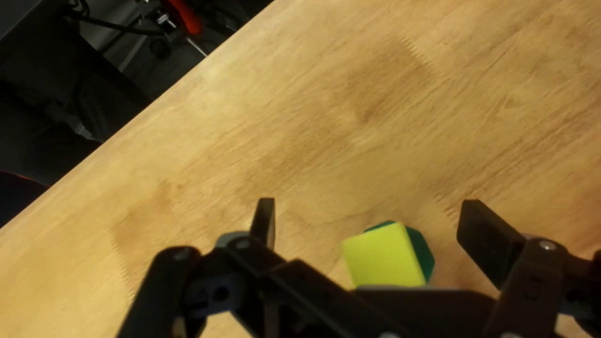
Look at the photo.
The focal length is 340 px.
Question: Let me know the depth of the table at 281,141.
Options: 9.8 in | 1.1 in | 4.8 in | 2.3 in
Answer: 9.8 in

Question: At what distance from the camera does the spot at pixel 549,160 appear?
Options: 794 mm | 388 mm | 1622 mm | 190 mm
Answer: 190 mm

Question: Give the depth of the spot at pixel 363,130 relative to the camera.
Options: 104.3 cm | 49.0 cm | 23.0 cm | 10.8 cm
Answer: 23.0 cm

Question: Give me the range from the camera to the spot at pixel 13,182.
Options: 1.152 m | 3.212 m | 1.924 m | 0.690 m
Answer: 0.690 m

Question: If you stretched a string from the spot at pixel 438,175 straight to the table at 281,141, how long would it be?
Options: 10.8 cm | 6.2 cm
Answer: 10.8 cm

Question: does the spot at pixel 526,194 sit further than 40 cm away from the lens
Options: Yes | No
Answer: No

